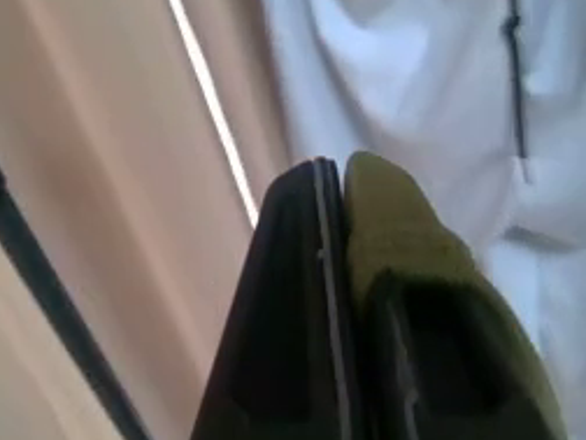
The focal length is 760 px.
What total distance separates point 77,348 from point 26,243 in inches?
3.77

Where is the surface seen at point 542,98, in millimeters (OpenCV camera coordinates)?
(136, -66, 412)

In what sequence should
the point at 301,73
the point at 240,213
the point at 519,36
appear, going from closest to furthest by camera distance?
the point at 519,36 < the point at 301,73 < the point at 240,213

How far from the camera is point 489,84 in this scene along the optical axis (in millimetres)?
440

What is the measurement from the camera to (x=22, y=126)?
0.597 meters

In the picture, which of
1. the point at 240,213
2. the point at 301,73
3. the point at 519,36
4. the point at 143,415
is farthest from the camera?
the point at 143,415

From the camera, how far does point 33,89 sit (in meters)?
0.576

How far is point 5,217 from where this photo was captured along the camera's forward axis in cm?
46.6

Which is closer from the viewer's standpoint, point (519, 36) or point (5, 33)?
point (519, 36)

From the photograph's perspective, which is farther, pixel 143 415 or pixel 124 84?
pixel 143 415

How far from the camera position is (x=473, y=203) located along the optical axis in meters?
0.508

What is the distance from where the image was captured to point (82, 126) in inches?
23.56

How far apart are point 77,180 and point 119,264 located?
101 mm

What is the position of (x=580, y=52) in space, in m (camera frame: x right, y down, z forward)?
(0.142, -0.083, 0.375)

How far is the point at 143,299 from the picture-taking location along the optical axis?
28.79 inches

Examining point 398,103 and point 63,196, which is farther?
point 63,196

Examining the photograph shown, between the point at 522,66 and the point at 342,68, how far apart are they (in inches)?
5.10

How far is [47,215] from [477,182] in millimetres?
368

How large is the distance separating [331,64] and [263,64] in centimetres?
6.9

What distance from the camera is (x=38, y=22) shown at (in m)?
0.541

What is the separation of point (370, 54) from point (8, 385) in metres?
0.509

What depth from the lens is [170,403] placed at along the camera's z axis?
833mm

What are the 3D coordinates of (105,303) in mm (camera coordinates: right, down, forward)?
(-181, 81, 727)
